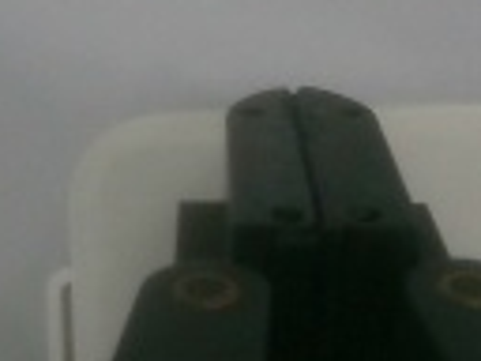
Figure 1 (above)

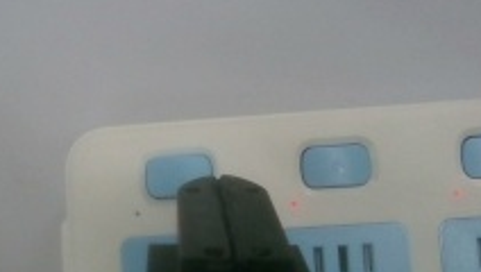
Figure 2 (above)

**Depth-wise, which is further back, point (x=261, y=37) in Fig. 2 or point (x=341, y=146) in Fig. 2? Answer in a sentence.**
Seen from the camera, of point (x=261, y=37) in Fig. 2 and point (x=341, y=146) in Fig. 2 the further one is point (x=261, y=37) in Fig. 2.

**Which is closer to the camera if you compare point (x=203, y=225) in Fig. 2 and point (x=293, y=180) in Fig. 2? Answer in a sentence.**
In the depth comparison of point (x=203, y=225) in Fig. 2 and point (x=293, y=180) in Fig. 2, the closer one is point (x=203, y=225) in Fig. 2.

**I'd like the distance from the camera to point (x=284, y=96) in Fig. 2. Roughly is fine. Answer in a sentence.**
The camera is separated from point (x=284, y=96) in Fig. 2 by 7 inches.

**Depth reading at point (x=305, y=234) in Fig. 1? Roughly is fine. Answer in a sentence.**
By my estimate, point (x=305, y=234) in Fig. 1 is 3 inches from the camera.

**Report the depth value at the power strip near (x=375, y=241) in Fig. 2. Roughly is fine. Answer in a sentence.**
Looking through the camera, the power strip near (x=375, y=241) in Fig. 2 is about 5 inches away.

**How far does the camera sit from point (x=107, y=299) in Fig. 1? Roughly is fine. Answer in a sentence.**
Point (x=107, y=299) in Fig. 1 has a depth from the camera of 5 inches.

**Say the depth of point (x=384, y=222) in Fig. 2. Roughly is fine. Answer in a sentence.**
The camera's distance to point (x=384, y=222) in Fig. 2 comes out to 5 inches.

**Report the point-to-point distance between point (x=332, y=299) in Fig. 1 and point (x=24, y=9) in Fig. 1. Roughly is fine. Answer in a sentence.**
Measured in 3D, the distance from point (x=332, y=299) in Fig. 1 to point (x=24, y=9) in Fig. 1 is 3 inches.

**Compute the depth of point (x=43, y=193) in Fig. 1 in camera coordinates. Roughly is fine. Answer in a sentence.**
The depth at point (x=43, y=193) in Fig. 1 is 6 inches.

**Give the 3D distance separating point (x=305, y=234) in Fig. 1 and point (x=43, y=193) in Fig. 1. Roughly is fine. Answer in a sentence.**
The vector from point (x=305, y=234) in Fig. 1 to point (x=43, y=193) in Fig. 1 has a length of 3 inches.

